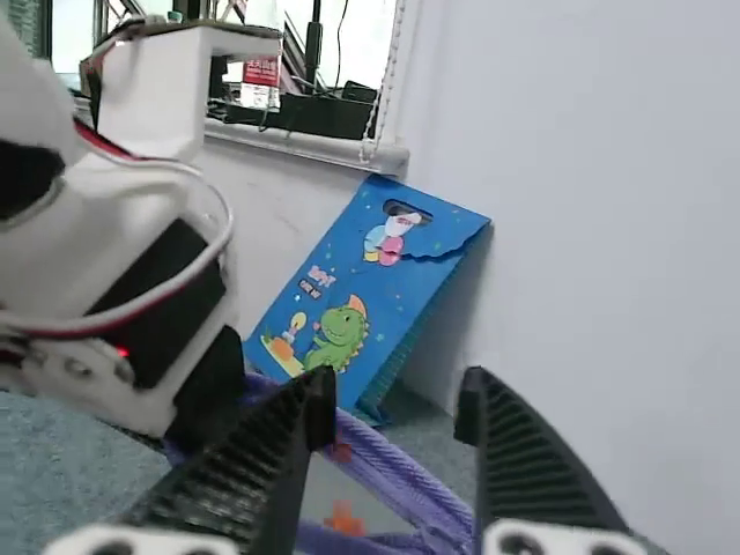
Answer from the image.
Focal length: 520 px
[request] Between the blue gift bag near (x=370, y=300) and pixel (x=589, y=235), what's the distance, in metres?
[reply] Estimated: 0.220 m.
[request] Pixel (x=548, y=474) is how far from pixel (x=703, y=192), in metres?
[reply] Straight line: 0.387 m.
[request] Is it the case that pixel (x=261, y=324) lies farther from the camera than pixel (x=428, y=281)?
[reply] yes
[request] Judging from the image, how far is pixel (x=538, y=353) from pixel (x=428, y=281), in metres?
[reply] About 0.125 m, straight-line.
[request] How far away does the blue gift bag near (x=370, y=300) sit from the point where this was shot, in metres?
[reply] It's about 0.545 m away.
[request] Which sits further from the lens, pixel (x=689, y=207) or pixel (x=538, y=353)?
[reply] That would be pixel (x=538, y=353).
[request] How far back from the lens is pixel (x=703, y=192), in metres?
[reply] Pixel (x=703, y=192) sits about 0.395 m away.
